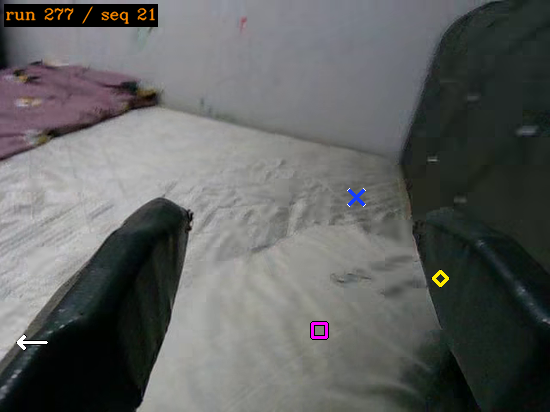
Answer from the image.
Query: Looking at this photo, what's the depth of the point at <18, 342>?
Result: 5.5 centimetres.
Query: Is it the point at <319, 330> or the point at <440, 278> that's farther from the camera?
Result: The point at <319, 330>.
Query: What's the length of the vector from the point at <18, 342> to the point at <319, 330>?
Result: 34.9 centimetres.
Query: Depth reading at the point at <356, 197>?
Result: 103.4 centimetres.
